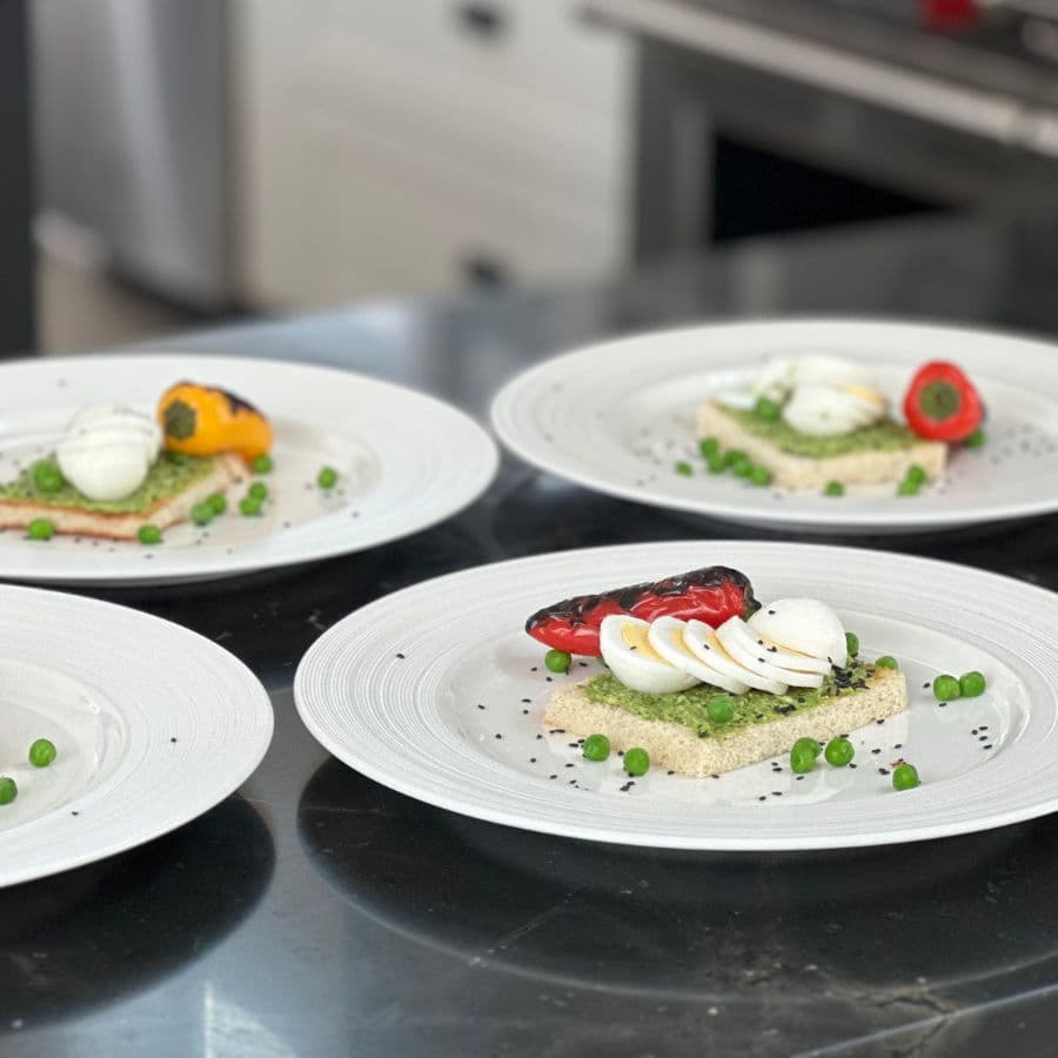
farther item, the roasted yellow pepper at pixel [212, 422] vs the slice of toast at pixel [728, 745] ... roasted yellow pepper
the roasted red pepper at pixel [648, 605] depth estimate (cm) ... 105.1
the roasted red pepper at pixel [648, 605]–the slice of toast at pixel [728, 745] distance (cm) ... 7.0
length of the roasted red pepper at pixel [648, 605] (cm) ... 7.8
